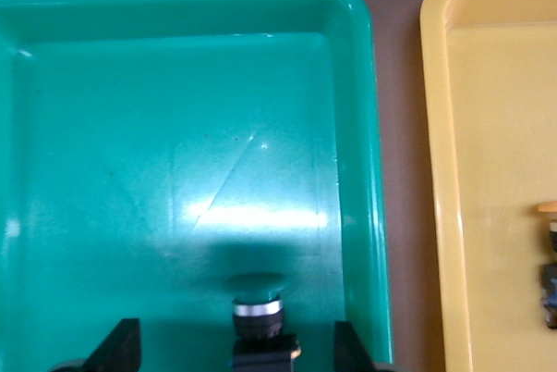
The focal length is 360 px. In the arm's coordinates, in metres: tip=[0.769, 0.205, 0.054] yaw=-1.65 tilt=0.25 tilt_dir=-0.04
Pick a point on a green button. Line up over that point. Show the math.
Green button: pixel (262, 350)
Spot straight below the gripper: (244, 319)
Error right in the picture ≈ 0.009 m
Error up in the picture ≈ -0.016 m
Picture right, in the arm's axes = (cos(yaw), sin(yaw)) = (cos(-1.65), sin(-1.65)) = (-0.079, -0.997)
Picture up, in the arm's axes = (-sin(yaw), cos(yaw)) = (0.997, -0.079)
Move = error right × picture right + error up × picture up = 0.009 × (-0.079, -0.997) + (-0.016) × (0.997, -0.079) = (-0.017, -0.008) m
Target = tip + move = (0.769, 0.205) + (-0.017, -0.008) = (0.752, 0.197) m
Distance to move = √((-0.017)² + (-0.008)²) = 0.019 m
Lined up to begin with (within 0.02 m)? 0.019 < 0.02, so yes
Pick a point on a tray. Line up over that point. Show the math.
Tray: pixel (151, 163)
Spot straight below the gripper: (244, 319)
Error right in the picture ≈ -0.062 m
Error up in the picture ≈ 0.093 m
Picture right, in the arm's axes = (cos(yaw), sin(yaw)) = (cos(-1.65), sin(-1.65)) = (-0.079, -0.997)
Picture up, in the arm's axes = (-sin(yaw), cos(yaw)) = (0.997, -0.079)
Move = error right × picture right + error up × picture up = -0.062 × (-0.079, -0.997) + 0.093 × (0.997, -0.079) = (0.098, 0.054) m
Target = tip + move = (0.769, 0.205) + (0.098, 0.054) = (0.867, 0.259) m
Distance to move = √(0.098² + 0.054²) = 0.112 m
Lined up to begin with (within 0.02 m)? 0.112 ≥ 0.02, so no
